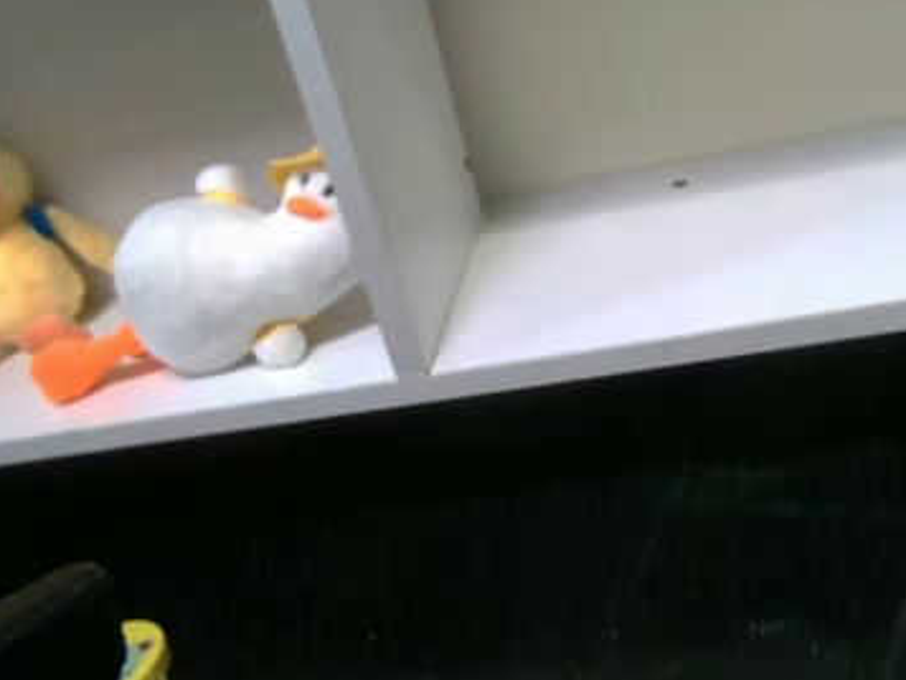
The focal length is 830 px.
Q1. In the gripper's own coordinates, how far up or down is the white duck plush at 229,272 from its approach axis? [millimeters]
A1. Shift 66 mm down.

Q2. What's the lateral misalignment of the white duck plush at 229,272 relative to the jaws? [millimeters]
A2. I'd say 122 mm to the left.

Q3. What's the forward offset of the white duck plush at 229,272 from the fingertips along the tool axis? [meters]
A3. 0.236 m forward.

